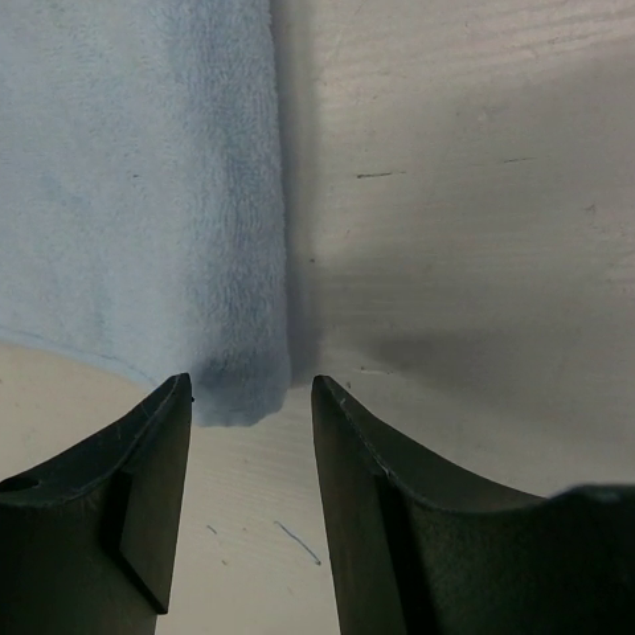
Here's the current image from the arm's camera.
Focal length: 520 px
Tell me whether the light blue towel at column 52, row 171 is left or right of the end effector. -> left
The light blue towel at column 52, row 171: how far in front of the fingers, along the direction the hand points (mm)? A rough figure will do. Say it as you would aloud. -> ninety-seven millimetres
